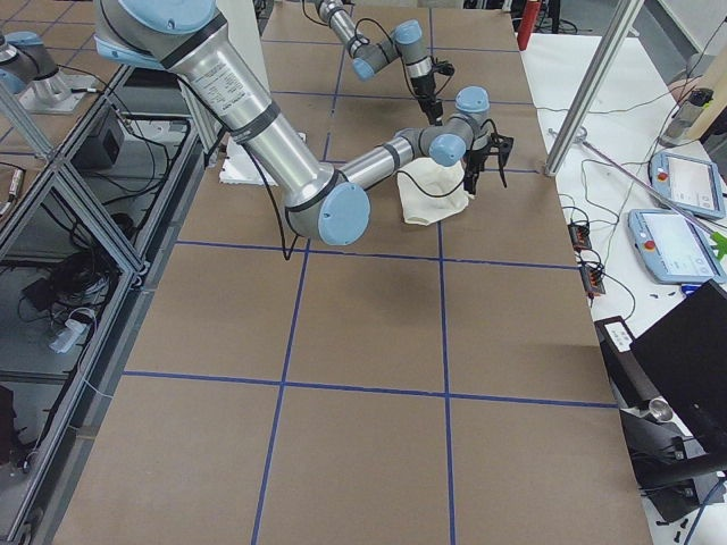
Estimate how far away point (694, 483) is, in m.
0.954
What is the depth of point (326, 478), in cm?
90.4
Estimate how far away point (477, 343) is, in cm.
108.6
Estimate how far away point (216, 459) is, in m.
0.922
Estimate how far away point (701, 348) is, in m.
0.824
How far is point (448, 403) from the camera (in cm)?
99.6
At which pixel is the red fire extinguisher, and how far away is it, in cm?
(525, 33), 206.2 cm
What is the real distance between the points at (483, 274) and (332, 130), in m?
0.800
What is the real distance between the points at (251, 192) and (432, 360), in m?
0.782
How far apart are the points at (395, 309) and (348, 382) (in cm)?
23.8
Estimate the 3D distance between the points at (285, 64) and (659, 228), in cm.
160.1
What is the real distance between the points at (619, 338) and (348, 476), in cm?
80.0
